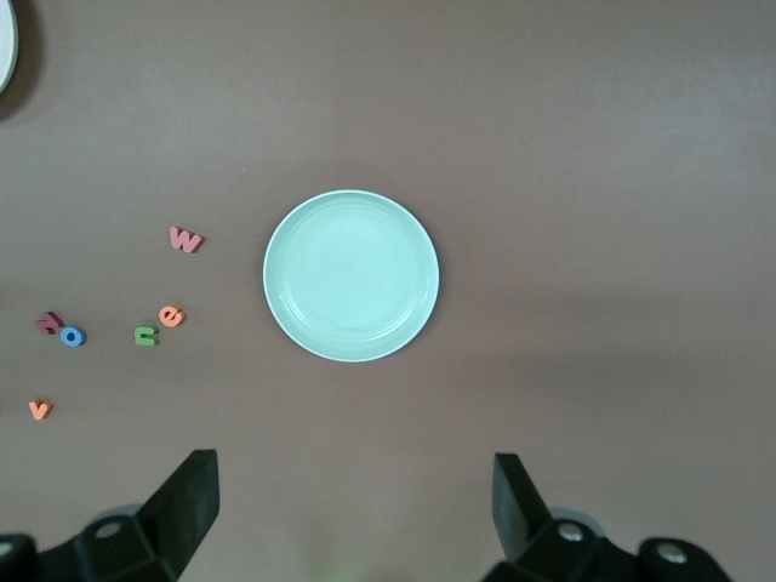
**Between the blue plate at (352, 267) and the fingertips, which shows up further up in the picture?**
the blue plate at (352, 267)

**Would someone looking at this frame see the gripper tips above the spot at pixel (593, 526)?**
yes

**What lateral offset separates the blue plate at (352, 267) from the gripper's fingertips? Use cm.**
left: 3.1

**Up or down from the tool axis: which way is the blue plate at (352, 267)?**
up

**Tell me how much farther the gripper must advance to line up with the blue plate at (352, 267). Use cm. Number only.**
39.1

